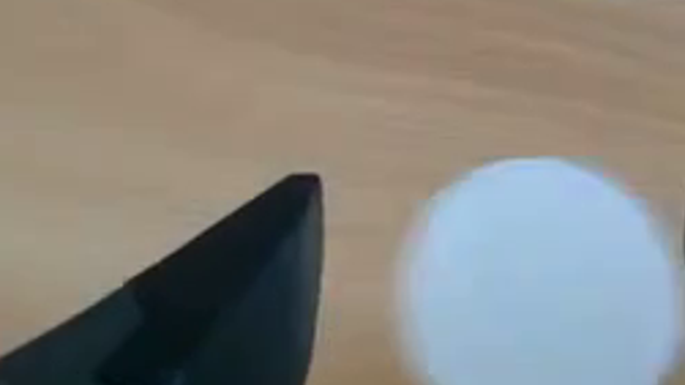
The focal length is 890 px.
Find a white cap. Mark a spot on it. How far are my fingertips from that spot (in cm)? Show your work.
Where the fingertips would meet: at (514, 227), depth ≈ 10.9 cm
White cap: at (541, 285), depth ≈ 13.8 cm
Ahead = object depth - fingertip depth = 13.8 - 10.9 = 2.9 cm
Right of the fingertips ≈ 0.7 cm
Down from the fingertips ≈ 1.4 cm
Total distance = √(ahead² + right² + down²) = √(2.9² + 0.7² + 1.4²) = 3.3 cm
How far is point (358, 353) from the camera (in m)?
0.20
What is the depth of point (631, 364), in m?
0.13
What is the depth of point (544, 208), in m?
0.14
